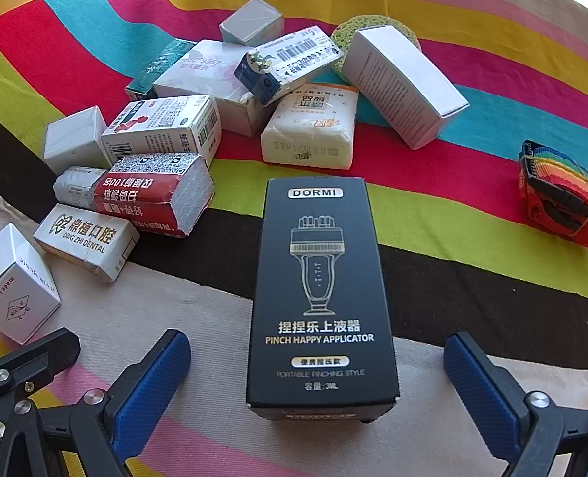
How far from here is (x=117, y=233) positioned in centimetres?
13.4

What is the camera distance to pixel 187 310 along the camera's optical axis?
122mm

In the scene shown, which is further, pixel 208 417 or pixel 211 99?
pixel 211 99

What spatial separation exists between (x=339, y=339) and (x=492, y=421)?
0.053 metres

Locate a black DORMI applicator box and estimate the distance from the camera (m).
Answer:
[319,288], 0.081 m

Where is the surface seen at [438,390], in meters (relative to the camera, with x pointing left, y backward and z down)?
(-0.053, -0.094, 0.057)

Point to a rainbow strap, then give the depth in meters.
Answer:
(569, 200), 0.115 meters

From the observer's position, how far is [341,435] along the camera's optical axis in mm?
88

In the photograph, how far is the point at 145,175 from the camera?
13.7 centimetres

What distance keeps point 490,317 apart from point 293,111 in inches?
5.87

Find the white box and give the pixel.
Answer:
(15, 284)

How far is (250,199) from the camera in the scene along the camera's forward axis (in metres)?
0.159

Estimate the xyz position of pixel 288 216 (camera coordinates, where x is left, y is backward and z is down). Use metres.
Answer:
(0.002, -0.097, -0.007)

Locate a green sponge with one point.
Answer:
(346,33)

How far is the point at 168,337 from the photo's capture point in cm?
9.9

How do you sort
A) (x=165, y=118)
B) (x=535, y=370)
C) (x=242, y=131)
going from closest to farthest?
(x=535, y=370) → (x=165, y=118) → (x=242, y=131)

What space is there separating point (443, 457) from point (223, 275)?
11.7 centimetres

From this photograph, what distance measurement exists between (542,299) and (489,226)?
49 mm

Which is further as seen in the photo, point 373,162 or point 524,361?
point 373,162

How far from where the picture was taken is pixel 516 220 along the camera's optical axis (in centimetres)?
13.8

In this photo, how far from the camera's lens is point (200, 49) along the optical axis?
0.198 m
